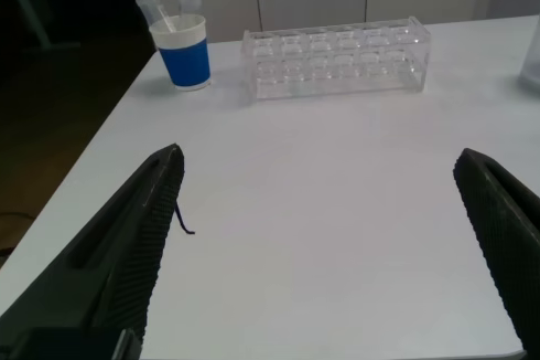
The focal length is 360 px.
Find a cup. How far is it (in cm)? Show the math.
Location: (180, 44)
Edges: (178, 30), (188, 89)
Apparent span = sqrt((188 - 178)^2 + (89 - 30)^2) = 60 px
Real span ≈ 8.6 cm
Depth = focal length * real span / apparent span = 360 * 8.6 / 60 = 51.6 cm
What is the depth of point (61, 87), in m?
2.487
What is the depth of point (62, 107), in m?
2.269
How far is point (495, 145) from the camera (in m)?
0.382
